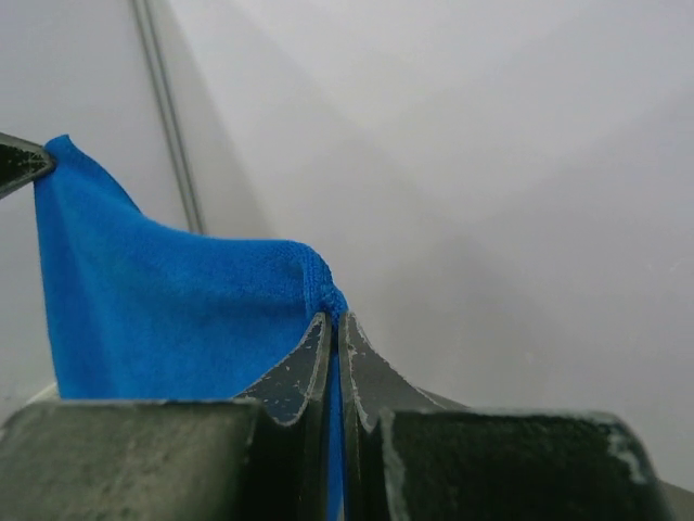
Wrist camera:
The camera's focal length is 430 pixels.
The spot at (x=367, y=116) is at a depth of 67.6 centimetres.
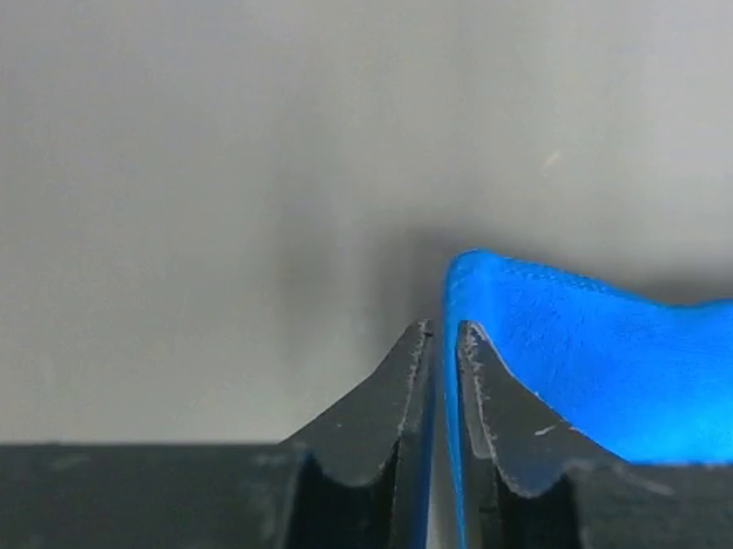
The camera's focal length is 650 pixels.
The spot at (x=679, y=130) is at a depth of 22.4 centimetres.
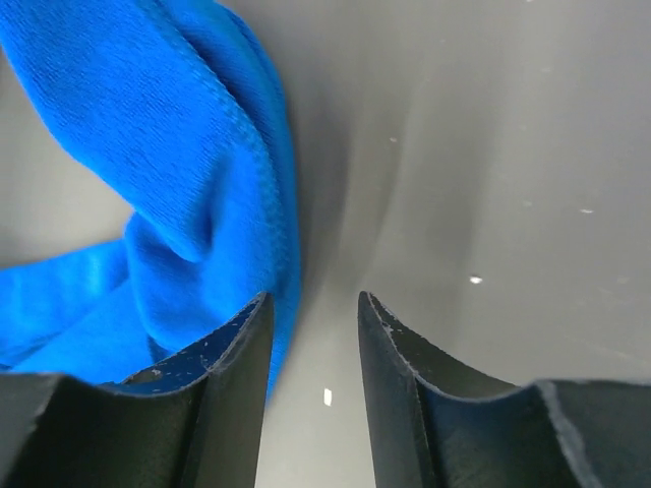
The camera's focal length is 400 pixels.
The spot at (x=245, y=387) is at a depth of 9.0 centimetres.
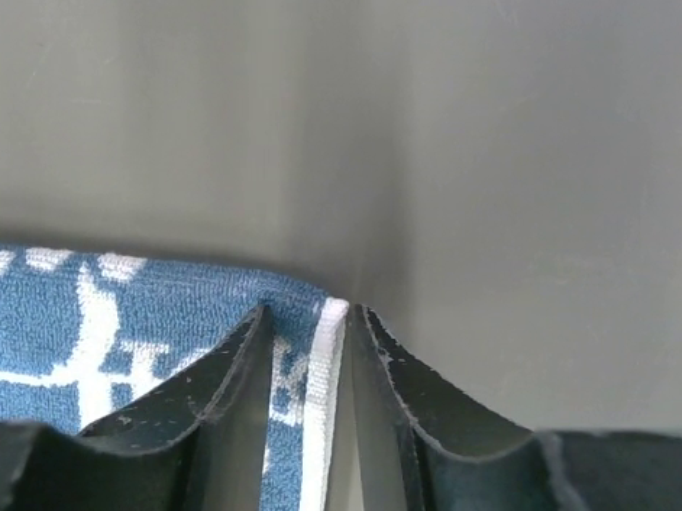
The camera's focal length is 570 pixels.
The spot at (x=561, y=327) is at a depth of 14.9 centimetres.
